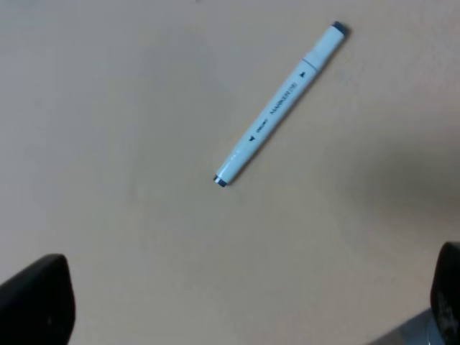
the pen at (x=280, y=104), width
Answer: Approx. 16 millimetres
